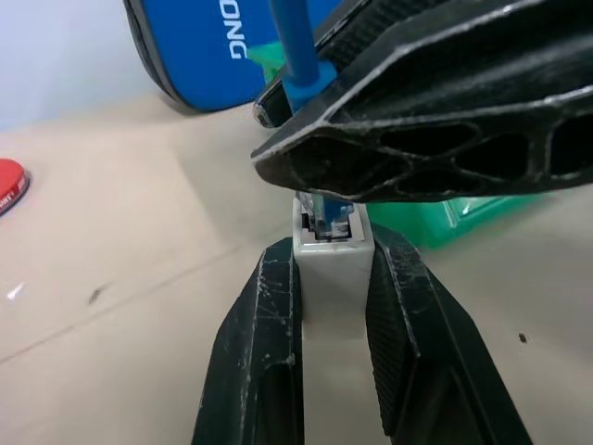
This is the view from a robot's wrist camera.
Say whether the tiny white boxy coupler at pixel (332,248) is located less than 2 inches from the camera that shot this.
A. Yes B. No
B

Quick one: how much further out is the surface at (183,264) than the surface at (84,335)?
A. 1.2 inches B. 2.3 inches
A

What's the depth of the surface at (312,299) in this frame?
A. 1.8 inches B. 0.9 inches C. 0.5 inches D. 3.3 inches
D

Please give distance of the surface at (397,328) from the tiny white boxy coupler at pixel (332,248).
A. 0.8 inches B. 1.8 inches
A

